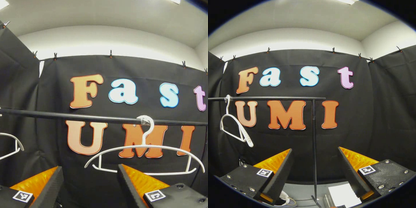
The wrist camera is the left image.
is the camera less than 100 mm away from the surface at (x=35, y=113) No.
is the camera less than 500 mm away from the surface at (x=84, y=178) No.
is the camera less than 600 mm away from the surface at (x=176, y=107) No.
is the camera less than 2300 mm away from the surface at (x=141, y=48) Yes.
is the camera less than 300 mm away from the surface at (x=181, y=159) No.
